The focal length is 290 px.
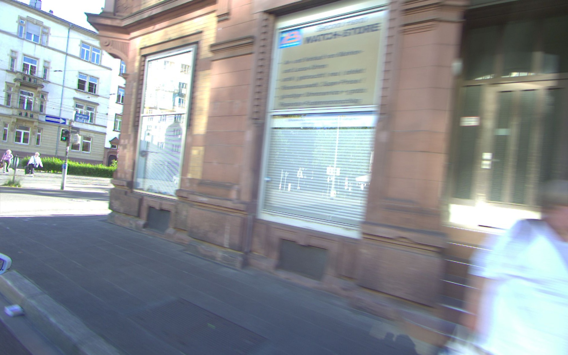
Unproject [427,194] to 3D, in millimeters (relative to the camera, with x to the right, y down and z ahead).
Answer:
(1580, 98, 3249)

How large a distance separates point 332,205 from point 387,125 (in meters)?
1.29

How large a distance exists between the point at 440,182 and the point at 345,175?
1.19 meters

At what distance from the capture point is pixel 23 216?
730 centimetres

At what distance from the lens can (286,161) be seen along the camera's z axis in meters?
4.57

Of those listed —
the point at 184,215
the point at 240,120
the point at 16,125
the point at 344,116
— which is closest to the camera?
the point at 344,116

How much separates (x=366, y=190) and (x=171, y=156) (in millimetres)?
4624

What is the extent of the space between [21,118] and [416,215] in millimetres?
44384

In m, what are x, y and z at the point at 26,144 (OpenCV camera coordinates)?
(-34.43, -5.29, 38.84)

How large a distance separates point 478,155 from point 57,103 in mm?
45207

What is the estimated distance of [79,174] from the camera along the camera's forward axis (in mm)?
29142

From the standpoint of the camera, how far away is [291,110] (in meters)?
4.47

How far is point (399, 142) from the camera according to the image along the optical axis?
11.2 ft

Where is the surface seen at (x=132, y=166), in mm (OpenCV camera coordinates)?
(-3587, -425, 6869)

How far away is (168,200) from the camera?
617 centimetres

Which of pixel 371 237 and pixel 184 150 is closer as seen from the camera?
pixel 371 237

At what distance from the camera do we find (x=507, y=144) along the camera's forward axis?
4524 mm

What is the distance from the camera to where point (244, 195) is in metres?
4.58

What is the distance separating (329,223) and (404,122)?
5.16 feet

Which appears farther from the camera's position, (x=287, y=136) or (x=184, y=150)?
(x=184, y=150)

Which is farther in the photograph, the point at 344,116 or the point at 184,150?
the point at 184,150

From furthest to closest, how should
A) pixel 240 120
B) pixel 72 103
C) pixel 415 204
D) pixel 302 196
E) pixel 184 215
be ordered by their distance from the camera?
pixel 72 103 > pixel 184 215 > pixel 240 120 > pixel 302 196 > pixel 415 204

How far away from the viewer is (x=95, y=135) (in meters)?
40.0
